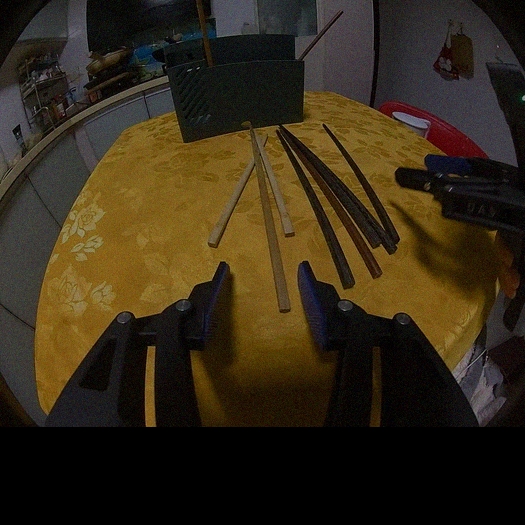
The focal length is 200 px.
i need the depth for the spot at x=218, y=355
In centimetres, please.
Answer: Roughly 9.3 centimetres.
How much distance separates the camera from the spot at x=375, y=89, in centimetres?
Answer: Looks like 160.3 centimetres.
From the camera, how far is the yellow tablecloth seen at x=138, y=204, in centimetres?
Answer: 19.1 centimetres from the camera.
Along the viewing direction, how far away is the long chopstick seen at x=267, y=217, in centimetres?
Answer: Approximately 16.2 centimetres.
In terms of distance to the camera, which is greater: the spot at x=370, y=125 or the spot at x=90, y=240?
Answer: I think the spot at x=370, y=125.
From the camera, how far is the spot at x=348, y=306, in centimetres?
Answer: Roughly 7.5 centimetres.
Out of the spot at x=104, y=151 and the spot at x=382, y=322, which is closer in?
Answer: the spot at x=382, y=322
